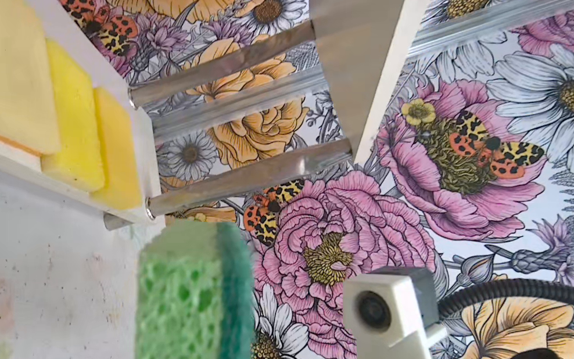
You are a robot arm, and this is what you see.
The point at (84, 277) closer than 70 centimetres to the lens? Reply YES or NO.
YES.
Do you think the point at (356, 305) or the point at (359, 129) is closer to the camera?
point at (356, 305)
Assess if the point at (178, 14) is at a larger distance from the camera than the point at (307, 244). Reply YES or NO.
NO.
